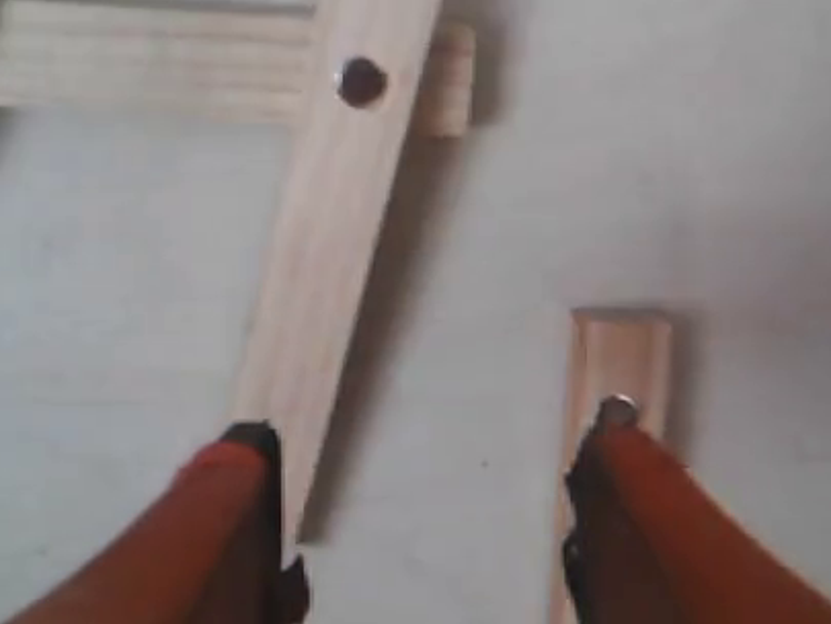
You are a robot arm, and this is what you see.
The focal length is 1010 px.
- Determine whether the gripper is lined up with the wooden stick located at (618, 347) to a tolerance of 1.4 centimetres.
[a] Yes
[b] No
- [b]
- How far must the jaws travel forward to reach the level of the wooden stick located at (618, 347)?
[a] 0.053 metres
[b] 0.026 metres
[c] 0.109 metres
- [a]
